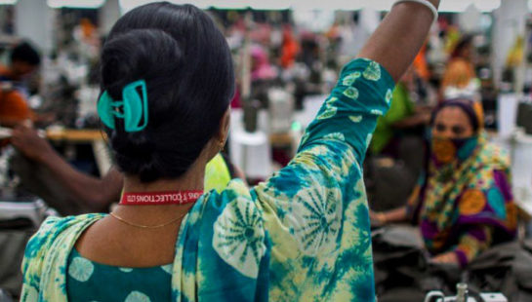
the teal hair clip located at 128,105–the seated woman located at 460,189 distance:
1.89 m.
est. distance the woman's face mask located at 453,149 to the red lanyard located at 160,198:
1.93 m.
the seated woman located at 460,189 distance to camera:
2.84 m.
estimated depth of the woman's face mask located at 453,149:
2.95 m.
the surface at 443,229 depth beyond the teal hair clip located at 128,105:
1.70 m.
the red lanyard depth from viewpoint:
1.20 m.
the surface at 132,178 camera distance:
1.21 m.
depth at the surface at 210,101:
1.17 m.
